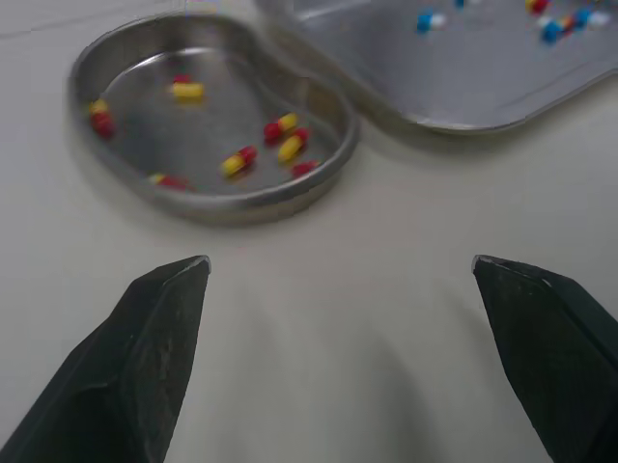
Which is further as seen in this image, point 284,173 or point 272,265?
point 284,173

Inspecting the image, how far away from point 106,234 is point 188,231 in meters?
0.03

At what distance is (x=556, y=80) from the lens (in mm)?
213

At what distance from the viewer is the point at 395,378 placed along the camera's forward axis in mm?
128

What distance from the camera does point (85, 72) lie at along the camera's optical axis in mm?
214

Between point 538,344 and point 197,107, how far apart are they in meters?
0.20

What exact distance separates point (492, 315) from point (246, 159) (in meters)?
0.13

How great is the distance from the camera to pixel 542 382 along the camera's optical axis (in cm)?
7.4

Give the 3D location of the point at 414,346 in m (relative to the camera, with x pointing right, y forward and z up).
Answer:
(0.036, 0.135, -0.041)

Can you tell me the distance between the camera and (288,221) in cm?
16.8

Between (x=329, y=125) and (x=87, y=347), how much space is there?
0.531 feet

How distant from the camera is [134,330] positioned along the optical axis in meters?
0.06

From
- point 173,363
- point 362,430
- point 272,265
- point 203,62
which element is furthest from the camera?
point 203,62

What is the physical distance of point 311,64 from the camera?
0.22 m

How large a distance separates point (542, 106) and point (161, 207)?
0.662ft

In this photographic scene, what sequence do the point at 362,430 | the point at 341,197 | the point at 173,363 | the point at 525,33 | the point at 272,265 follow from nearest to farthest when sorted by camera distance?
the point at 173,363 → the point at 362,430 → the point at 272,265 → the point at 341,197 → the point at 525,33

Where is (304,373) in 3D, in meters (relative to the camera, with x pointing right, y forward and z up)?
(-0.003, 0.128, -0.048)

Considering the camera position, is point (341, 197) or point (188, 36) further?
point (188, 36)

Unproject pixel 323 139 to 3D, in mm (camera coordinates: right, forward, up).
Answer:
(6, 196, 47)

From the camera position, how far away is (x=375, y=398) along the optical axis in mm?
125

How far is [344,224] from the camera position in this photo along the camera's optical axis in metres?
0.17

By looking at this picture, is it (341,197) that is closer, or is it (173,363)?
(173,363)

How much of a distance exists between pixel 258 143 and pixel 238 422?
0.422ft
